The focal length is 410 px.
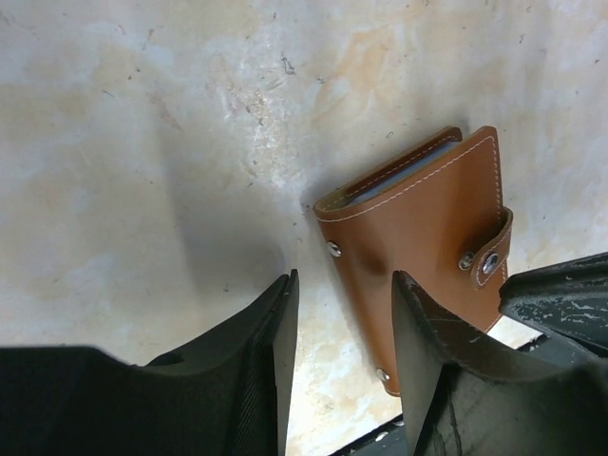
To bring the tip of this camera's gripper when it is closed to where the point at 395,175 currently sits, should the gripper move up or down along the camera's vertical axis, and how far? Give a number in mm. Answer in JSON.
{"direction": "up", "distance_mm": 39}

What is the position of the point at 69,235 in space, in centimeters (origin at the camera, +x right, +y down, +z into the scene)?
(-6.3, 0.2, 11.7)

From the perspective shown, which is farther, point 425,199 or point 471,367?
point 425,199

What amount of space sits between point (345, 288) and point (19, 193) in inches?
4.13

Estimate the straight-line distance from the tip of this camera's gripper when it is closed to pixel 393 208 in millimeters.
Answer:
32

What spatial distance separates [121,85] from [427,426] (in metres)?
0.11

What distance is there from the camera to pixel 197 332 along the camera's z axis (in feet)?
0.47

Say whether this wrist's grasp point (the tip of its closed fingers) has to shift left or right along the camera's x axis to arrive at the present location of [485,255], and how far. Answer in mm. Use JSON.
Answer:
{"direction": "right", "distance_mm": 62}

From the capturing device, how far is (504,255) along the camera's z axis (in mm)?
175

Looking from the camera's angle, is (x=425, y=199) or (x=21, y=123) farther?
(x=425, y=199)

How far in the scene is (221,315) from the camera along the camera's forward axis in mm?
147

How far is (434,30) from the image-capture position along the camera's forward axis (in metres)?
0.14

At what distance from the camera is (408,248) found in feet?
0.50

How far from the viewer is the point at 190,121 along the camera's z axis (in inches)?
4.75

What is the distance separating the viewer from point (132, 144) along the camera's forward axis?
0.382 feet

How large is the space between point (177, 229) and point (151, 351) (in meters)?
0.04

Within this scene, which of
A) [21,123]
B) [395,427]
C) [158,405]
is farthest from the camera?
[395,427]

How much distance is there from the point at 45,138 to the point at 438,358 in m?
0.10

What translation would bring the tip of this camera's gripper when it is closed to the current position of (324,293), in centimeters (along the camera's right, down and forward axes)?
(-0.6, 0.7, 1.5)

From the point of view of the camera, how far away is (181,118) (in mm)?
119

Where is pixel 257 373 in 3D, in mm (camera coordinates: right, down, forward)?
(-8, 27, 78)

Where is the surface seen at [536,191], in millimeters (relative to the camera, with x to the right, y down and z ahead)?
(123, -19, 205)

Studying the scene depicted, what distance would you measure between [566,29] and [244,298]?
0.18 m

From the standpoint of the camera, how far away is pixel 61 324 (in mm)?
124

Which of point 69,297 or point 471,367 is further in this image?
point 69,297

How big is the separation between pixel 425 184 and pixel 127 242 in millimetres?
99

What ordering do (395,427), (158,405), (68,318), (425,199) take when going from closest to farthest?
(158,405), (68,318), (425,199), (395,427)
